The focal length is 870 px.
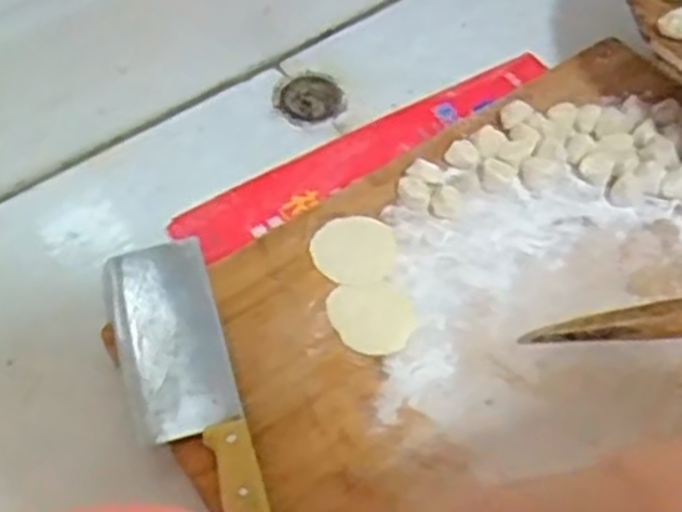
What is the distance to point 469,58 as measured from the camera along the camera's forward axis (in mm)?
896

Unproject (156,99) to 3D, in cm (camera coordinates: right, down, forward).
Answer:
(-18.1, -15.3, 84.9)

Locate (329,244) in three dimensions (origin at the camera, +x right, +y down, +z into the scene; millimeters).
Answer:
(-10, -9, 720)

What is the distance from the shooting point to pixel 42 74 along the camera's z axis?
2.463 feet

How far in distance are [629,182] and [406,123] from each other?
0.699 ft

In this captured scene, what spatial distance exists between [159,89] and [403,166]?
25.7 centimetres

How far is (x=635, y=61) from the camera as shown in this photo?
33.38 inches

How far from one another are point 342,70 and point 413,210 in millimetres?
217

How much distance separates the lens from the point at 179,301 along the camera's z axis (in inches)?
27.23

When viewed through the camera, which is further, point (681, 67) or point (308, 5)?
point (308, 5)

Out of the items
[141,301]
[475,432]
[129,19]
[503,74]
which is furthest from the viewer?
[503,74]

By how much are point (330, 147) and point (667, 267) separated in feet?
1.035

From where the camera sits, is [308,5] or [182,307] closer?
[182,307]

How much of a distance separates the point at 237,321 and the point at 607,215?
32.6cm

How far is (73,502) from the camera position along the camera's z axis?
0.640m

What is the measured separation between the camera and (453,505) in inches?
23.90

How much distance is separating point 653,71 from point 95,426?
601 millimetres

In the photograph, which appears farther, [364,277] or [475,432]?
[364,277]

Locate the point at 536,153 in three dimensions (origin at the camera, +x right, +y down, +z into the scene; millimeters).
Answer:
(171, -90, 758)

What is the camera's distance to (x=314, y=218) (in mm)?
744

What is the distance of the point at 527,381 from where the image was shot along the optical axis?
25.74 inches

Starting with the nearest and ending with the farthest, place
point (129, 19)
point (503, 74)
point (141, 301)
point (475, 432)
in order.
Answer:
1. point (475, 432)
2. point (141, 301)
3. point (129, 19)
4. point (503, 74)

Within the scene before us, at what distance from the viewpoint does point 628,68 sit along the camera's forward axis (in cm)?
84.7
